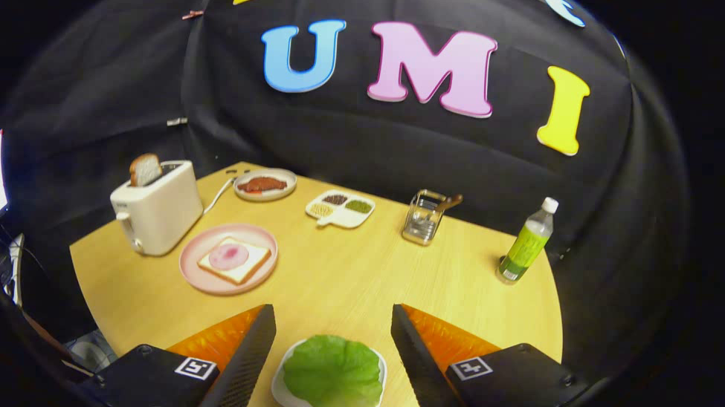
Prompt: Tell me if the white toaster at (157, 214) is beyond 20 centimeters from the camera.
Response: yes

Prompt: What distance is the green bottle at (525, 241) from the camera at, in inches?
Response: 14.6 inches

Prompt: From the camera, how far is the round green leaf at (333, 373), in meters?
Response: 0.216 meters

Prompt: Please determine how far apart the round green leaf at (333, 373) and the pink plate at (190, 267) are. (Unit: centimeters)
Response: 33.0 centimeters

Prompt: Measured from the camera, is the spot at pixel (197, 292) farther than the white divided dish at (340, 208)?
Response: no

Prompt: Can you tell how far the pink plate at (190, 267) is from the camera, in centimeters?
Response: 35.2 centimeters

